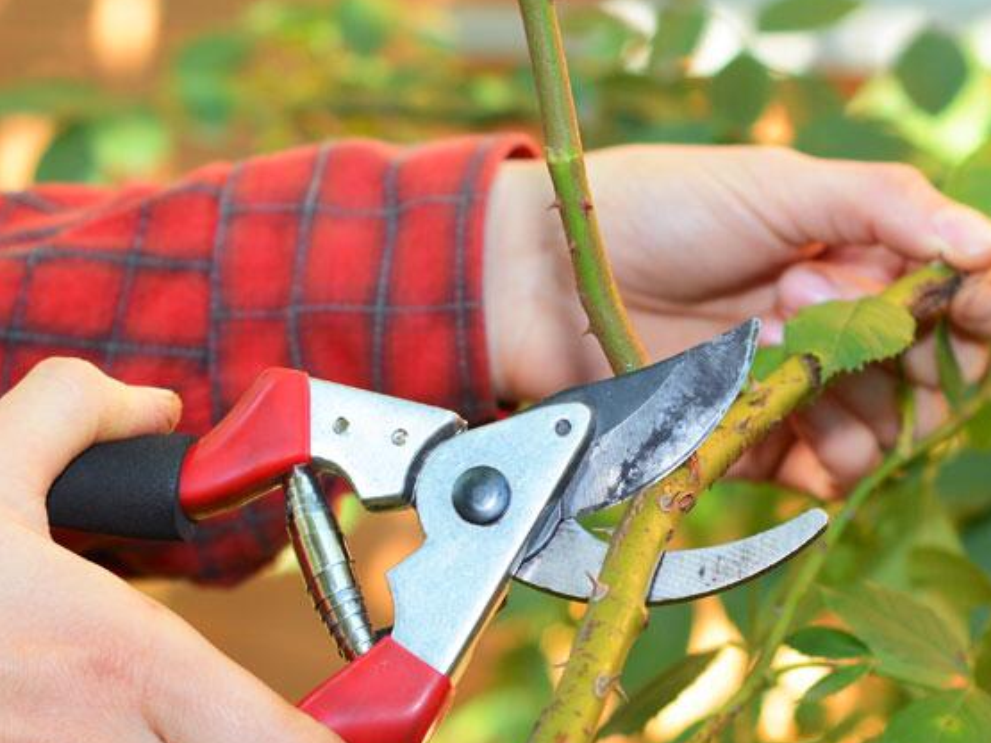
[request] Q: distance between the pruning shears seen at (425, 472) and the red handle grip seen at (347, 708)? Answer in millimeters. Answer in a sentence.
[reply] The distance separating the pruning shears seen at (425, 472) and the red handle grip seen at (347, 708) is roughly 55 millimeters.
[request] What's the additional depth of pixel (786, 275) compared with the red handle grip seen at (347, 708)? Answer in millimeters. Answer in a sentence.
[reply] From the viewpoint, pixel (786, 275) is farther than the red handle grip seen at (347, 708) by approximately 162 millimeters.
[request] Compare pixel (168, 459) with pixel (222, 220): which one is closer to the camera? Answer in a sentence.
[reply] Comparing pixel (168, 459) and pixel (222, 220), the smaller distance from the camera belongs to pixel (168, 459).
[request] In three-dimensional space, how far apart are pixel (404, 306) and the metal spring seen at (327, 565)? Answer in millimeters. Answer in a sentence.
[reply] As the crow flies, pixel (404, 306) to the metal spring seen at (327, 565) is 169 millimeters.
